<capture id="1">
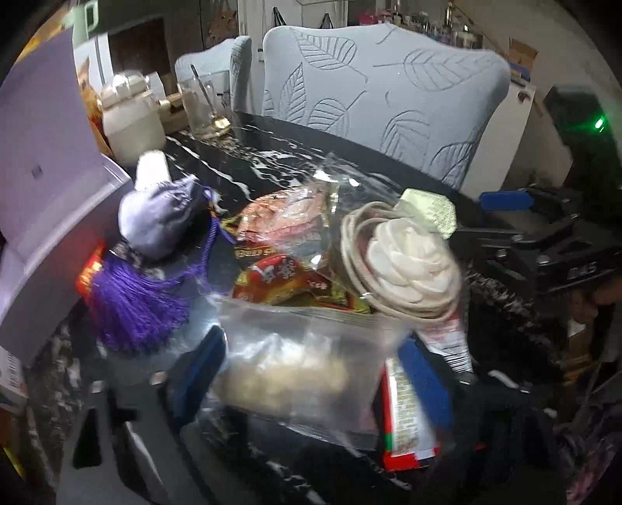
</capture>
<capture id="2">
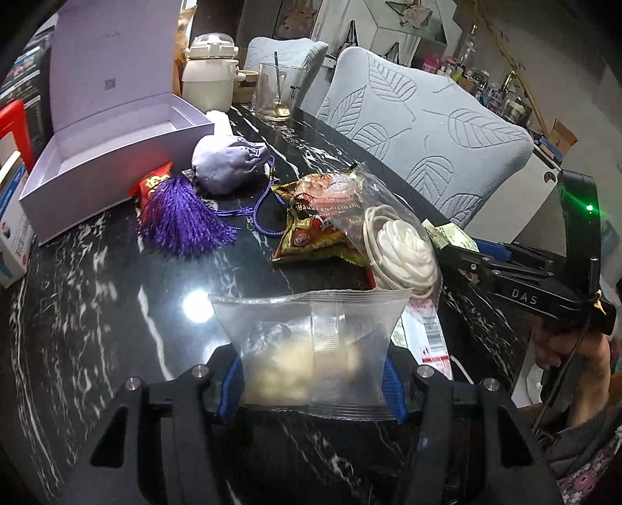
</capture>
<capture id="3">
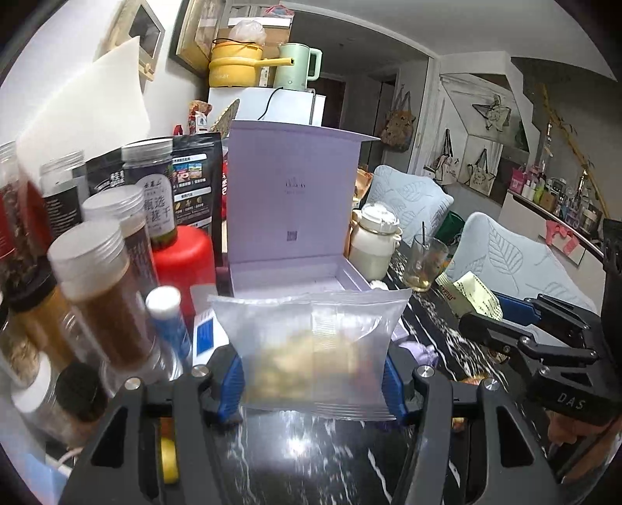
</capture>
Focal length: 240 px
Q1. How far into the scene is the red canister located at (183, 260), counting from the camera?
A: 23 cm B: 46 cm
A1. A: 23 cm

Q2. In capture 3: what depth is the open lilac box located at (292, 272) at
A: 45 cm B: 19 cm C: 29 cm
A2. A: 45 cm

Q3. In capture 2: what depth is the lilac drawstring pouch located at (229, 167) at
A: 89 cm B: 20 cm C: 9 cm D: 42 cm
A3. B: 20 cm

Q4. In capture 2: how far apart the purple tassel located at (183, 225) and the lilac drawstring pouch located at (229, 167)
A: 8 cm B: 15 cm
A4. A: 8 cm

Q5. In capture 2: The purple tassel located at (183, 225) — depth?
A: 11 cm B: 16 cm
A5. B: 16 cm

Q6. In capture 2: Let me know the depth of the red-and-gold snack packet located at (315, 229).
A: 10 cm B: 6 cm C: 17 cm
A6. C: 17 cm

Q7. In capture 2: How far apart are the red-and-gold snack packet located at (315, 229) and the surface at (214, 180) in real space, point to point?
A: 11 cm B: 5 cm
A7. A: 11 cm

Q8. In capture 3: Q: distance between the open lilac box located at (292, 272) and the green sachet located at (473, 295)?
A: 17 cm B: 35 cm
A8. B: 35 cm

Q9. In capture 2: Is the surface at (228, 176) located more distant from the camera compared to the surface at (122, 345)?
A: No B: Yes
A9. B: Yes

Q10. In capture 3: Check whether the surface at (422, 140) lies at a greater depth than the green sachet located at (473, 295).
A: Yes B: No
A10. A: Yes

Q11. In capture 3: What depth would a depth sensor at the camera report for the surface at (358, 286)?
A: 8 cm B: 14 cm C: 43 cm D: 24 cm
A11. C: 43 cm

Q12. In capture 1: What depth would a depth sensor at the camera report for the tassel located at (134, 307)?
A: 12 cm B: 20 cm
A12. A: 12 cm

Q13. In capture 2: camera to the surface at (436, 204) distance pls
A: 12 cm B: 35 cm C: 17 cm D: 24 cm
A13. B: 35 cm

